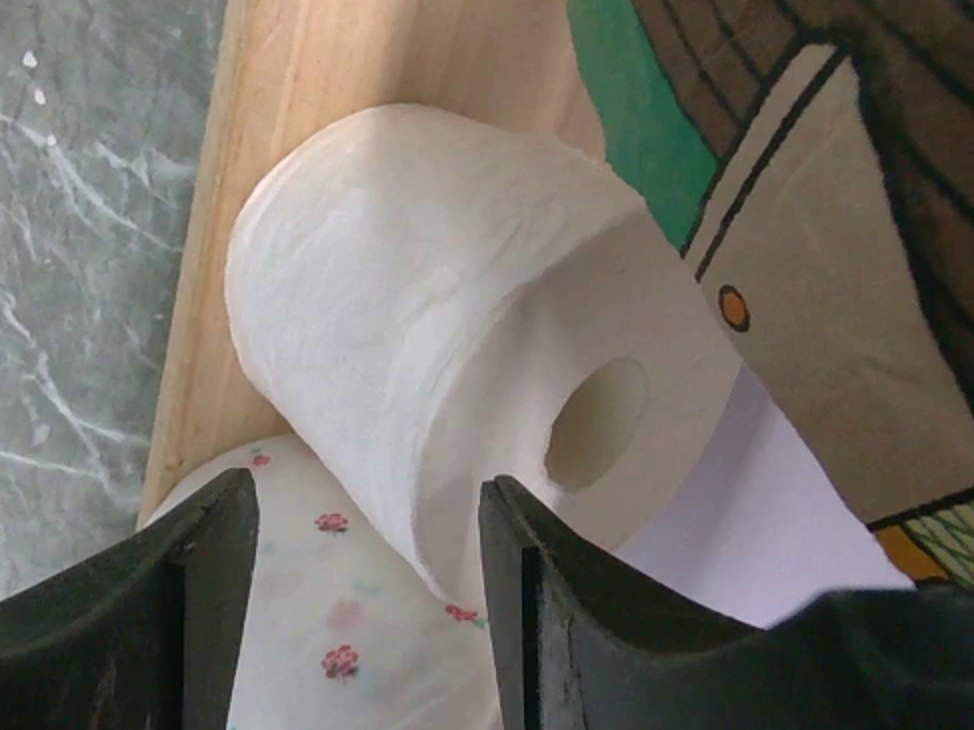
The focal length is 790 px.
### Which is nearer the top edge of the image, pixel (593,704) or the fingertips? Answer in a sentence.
The fingertips are closer to the top edge than pixel (593,704).

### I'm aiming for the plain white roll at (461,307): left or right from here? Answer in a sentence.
Compared with the jaws, the plain white roll at (461,307) is off to the right.

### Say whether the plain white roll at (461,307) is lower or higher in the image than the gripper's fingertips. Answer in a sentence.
The plain white roll at (461,307) is higher in the image.

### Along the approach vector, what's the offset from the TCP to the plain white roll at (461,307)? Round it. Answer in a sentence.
Depth-wise, along the approach, the plain white roll at (461,307) lies in front of the fingers by 3 cm.

